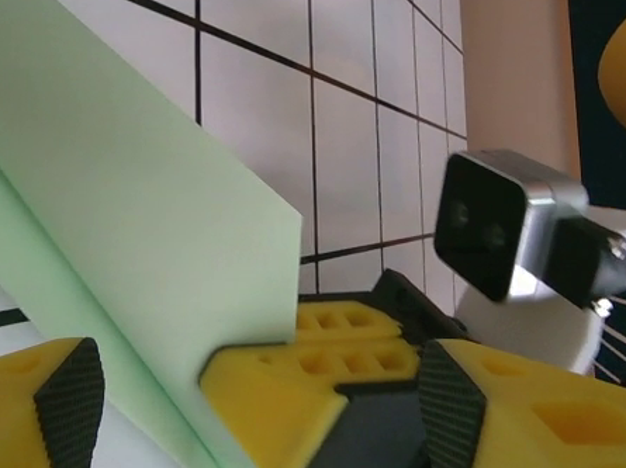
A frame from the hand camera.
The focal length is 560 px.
Query: From the tips of the fingers, how far is it to the mint-green paper at (138, 228)?
Result: Roughly 6.1 centimetres
